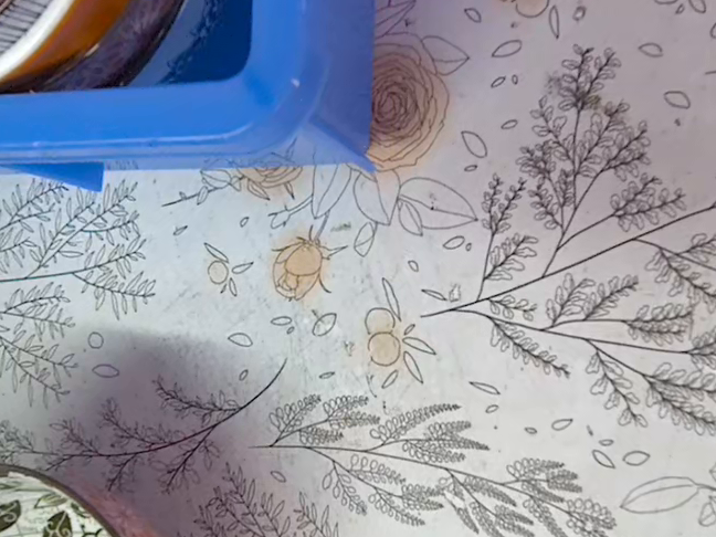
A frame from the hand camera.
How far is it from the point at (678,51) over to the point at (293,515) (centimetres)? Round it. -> Around 18 centimetres.
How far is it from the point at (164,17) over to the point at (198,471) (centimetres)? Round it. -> Around 14 centimetres.
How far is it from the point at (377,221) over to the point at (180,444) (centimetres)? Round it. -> Around 10 centimetres.
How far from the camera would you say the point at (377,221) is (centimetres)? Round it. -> That's 24 centimetres.
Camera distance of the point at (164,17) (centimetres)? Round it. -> The point at (164,17) sits about 19 centimetres away.
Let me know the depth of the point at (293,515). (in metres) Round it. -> Looks like 0.24 metres.
